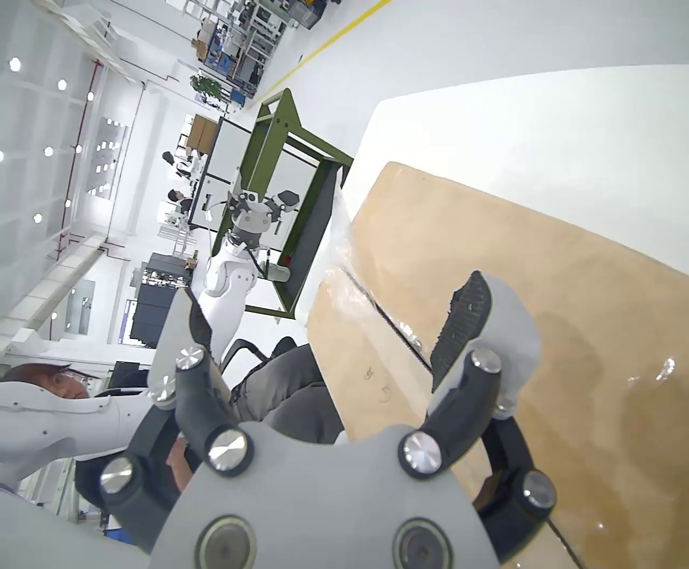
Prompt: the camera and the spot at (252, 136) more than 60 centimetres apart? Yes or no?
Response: Yes.

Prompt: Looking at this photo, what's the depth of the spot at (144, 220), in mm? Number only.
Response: 5455

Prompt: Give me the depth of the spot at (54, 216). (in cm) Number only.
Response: 474.9

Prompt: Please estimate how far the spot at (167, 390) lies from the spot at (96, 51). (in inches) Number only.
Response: 287.5

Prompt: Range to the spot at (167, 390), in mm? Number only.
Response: 77

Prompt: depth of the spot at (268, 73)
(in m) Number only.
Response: 5.066

